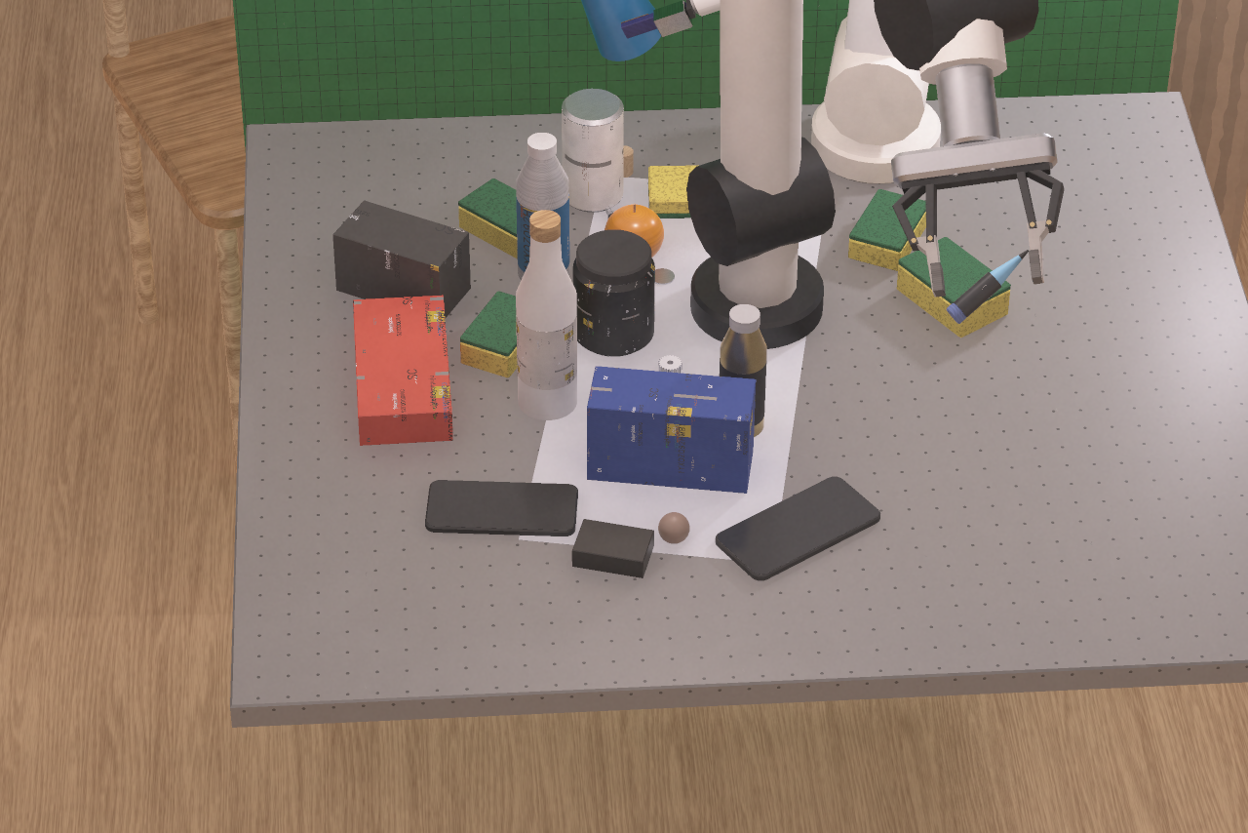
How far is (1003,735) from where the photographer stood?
4.319m

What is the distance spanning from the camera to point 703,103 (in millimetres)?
3996

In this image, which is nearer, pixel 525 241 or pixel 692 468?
pixel 692 468

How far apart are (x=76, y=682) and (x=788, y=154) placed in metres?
1.406

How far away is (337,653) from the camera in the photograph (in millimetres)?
3222

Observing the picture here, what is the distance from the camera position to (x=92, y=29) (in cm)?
548.4

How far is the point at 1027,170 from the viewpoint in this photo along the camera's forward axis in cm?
314.0

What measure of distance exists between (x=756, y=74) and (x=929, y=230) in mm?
322

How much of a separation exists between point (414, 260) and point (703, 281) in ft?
0.984

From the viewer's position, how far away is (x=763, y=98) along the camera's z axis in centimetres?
339.2

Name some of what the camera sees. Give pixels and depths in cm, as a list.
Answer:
- box [670,429]: 334.9 cm
- ball [674,528]: 331.6 cm

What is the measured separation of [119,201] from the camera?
16.878 feet

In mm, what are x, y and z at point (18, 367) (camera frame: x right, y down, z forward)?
(-850, -69, 4853)

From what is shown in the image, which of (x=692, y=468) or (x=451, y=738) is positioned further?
(x=451, y=738)

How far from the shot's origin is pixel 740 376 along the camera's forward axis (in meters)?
3.398

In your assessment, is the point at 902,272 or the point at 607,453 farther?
the point at 902,272

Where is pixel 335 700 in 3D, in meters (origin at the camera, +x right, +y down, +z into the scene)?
(-0.264, 0.261, 3.176)

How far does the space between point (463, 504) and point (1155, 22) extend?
43.70 inches
